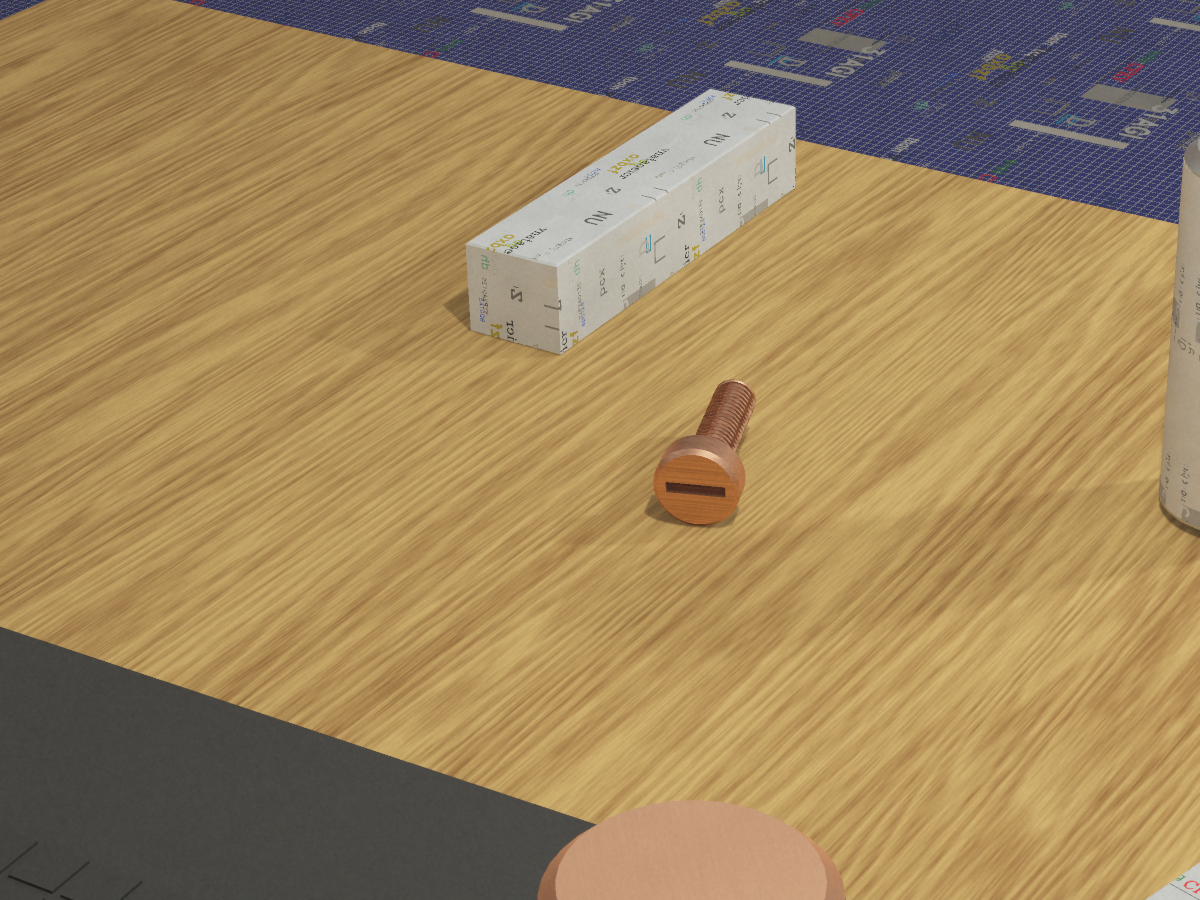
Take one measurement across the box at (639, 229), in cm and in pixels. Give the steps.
True span ≈ 5.6 cm
Edge pixels: (597, 161), (669, 276)
Apparent span = √((669 - 597)² + (276 - 161)²) = 136 px
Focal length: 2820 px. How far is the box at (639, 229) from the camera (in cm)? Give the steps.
Distance = focal length · true span / apparent span = 2820 · 5.6 / 136 = 116.1 cm
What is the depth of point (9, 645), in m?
0.896
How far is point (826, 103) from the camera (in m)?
3.104
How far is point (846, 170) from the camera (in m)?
1.234
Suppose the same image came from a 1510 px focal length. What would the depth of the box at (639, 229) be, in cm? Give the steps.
Distance = focal length · true span / apparent span = 1510 · 5.6 / 136 = 62.2 cm
